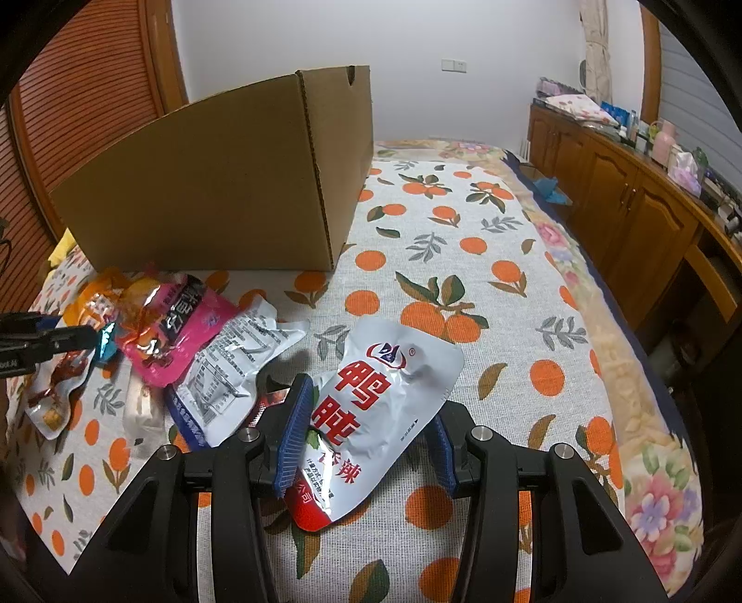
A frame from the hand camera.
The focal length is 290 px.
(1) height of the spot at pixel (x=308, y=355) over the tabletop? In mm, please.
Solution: Roughly 0 mm.
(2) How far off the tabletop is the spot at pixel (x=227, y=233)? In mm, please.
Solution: Roughly 36 mm.
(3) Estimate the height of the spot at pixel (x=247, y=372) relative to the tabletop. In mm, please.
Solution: Roughly 17 mm.
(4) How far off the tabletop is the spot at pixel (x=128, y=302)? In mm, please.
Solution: Roughly 35 mm.
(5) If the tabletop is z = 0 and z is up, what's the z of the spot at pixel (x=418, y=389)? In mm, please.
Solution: Roughly 33 mm.
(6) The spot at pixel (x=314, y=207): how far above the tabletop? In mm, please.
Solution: Roughly 49 mm.
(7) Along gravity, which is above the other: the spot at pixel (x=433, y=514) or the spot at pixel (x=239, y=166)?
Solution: The spot at pixel (x=239, y=166).
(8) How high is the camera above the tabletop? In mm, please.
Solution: Roughly 119 mm.
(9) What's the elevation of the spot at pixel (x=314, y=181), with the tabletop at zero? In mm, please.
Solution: Roughly 64 mm.
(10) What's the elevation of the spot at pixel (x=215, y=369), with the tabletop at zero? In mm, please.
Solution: Roughly 18 mm.
